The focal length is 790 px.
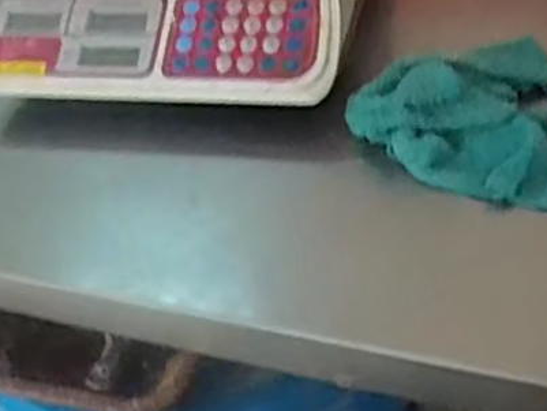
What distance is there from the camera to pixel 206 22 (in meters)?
0.625

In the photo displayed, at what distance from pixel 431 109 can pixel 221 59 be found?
16.7 cm

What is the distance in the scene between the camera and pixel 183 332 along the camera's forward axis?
502 mm

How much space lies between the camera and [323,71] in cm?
58.6

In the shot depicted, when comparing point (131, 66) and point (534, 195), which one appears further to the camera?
point (131, 66)

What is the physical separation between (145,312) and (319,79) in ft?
0.705

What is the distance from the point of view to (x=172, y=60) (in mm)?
624

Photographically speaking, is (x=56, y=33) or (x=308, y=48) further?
(x=56, y=33)

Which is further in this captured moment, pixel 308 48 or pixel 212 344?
pixel 308 48

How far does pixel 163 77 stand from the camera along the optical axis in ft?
2.045

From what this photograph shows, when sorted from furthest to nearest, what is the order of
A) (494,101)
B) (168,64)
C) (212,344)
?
(168,64), (494,101), (212,344)

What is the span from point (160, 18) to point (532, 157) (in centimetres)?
30.8

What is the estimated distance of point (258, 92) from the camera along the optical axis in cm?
59.7

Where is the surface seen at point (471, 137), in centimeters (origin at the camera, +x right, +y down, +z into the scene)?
(13.9, -4.8, 56.2)

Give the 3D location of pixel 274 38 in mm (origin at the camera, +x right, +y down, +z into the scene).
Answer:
(1, -127, 605)

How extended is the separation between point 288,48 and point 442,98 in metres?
0.124

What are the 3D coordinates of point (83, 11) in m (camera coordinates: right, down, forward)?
(-0.158, -0.161, 0.654)

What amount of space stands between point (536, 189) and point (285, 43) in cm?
21.5

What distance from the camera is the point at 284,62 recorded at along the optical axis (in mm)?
597

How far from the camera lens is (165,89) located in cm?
62.0

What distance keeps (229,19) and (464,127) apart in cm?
20.1

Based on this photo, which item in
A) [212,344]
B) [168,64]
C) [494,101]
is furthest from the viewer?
[168,64]

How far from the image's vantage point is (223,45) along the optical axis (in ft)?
2.016
